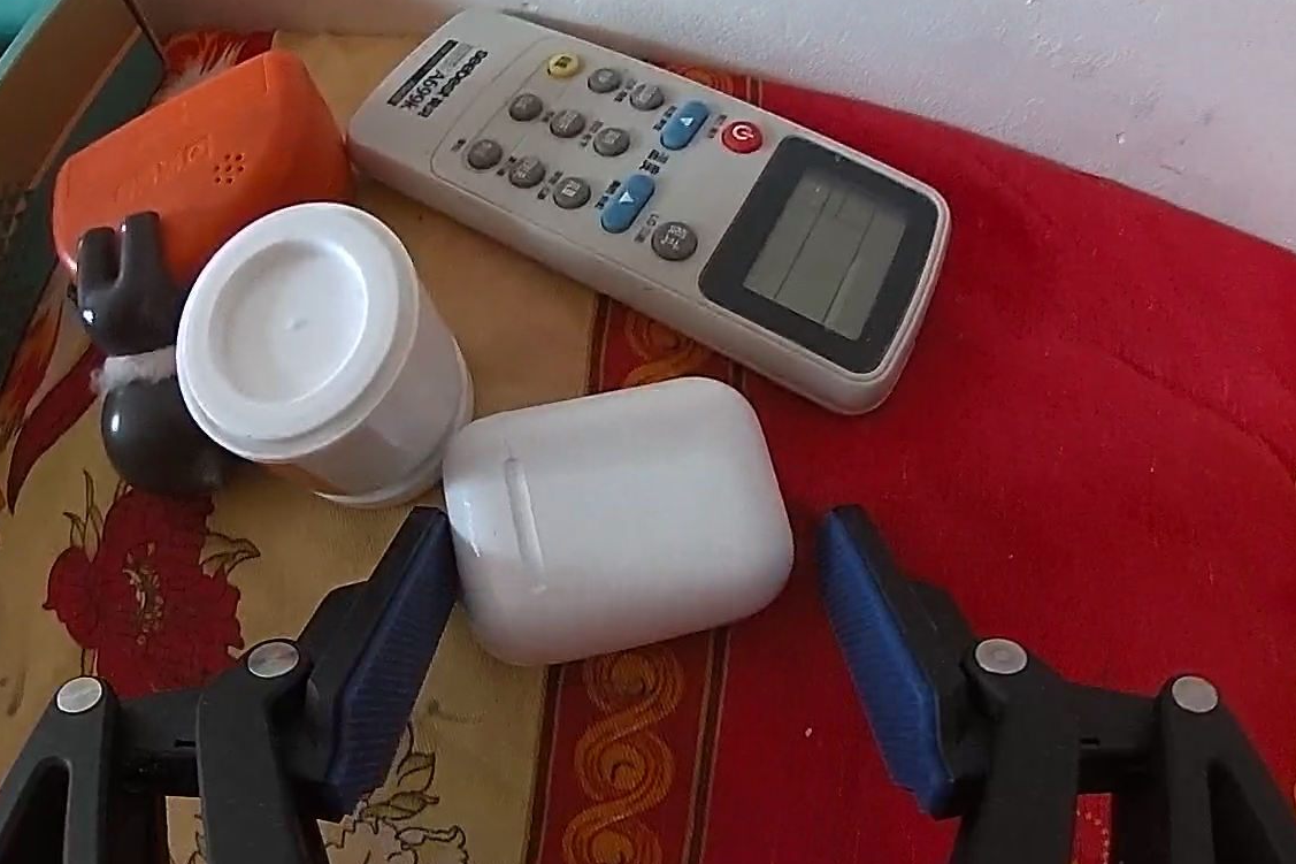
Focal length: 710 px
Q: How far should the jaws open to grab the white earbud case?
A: 5.4 cm
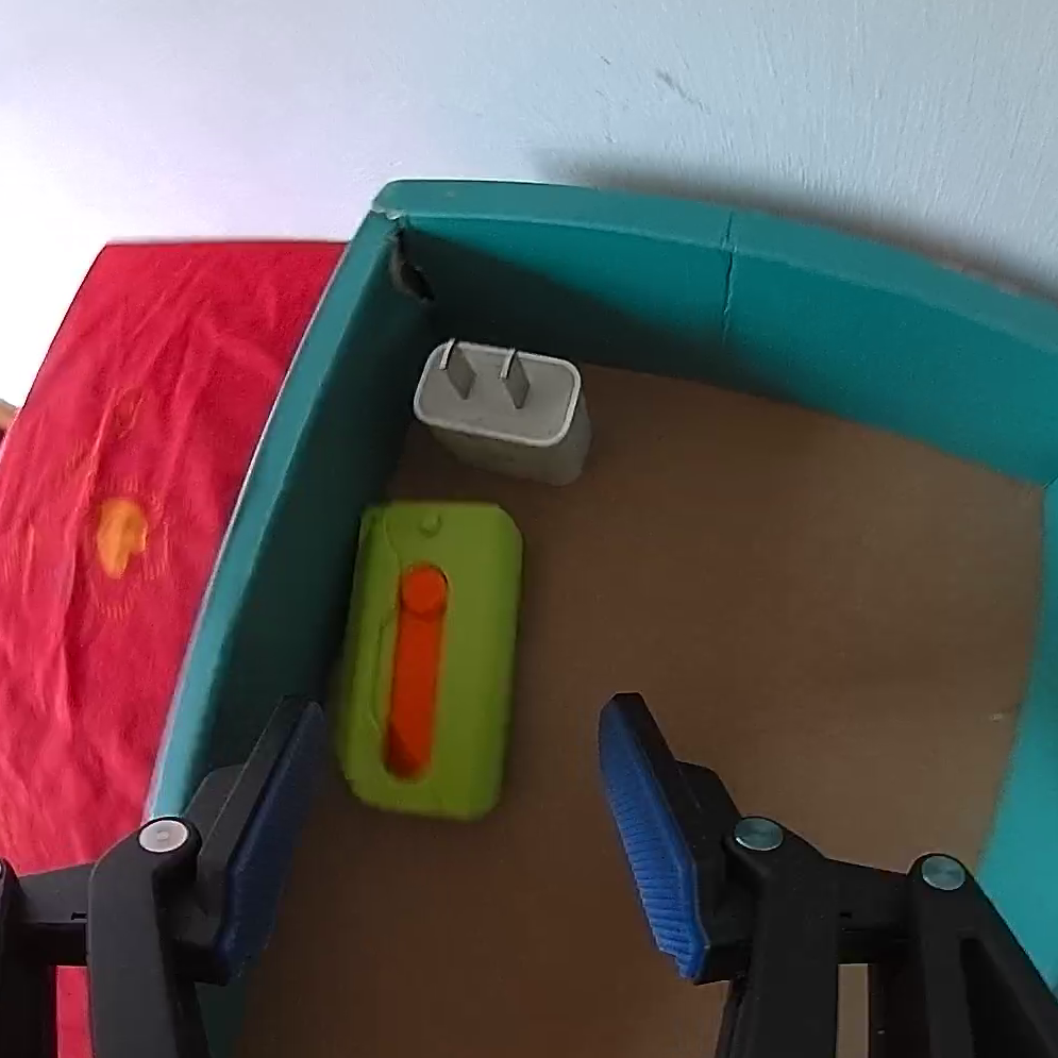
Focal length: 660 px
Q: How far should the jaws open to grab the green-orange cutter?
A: 3.8 cm
